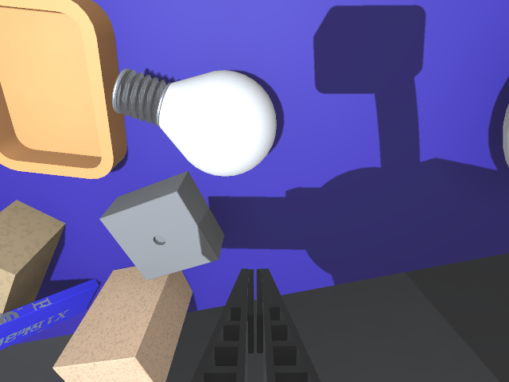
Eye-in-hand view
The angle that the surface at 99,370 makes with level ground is 0°.
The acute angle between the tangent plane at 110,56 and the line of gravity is 0°.
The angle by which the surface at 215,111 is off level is 30°.
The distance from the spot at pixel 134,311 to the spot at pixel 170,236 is 6.3 centimeters.
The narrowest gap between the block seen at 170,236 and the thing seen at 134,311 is 0.7 centimeters.
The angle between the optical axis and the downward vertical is 30°.
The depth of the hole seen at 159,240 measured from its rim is 0.3 centimeters.
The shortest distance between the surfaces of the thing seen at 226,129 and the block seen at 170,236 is 2.6 centimeters.
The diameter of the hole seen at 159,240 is 0.9 centimeters.
